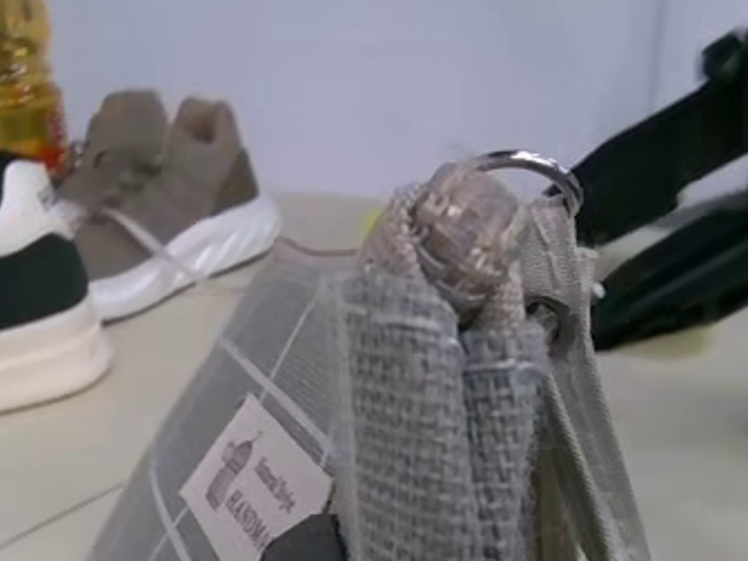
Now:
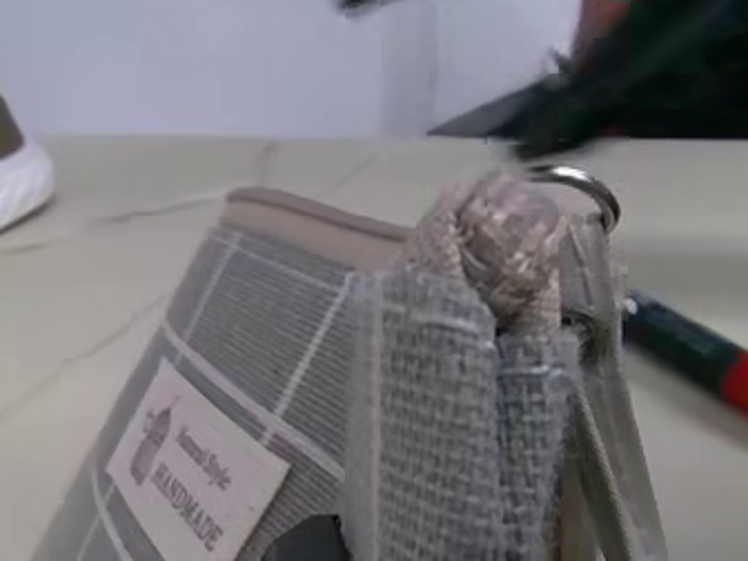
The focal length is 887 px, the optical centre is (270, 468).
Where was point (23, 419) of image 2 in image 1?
hidden
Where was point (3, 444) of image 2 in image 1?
hidden
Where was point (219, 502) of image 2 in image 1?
hidden
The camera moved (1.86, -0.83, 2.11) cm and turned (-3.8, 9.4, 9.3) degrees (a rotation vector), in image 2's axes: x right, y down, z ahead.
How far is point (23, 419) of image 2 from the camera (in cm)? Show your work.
In image 1: hidden, so can't triangulate
Depth by eye ≈ 34.0 cm
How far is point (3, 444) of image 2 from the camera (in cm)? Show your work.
In image 1: hidden, so can't triangulate
Depth by eye ≈ 32.6 cm
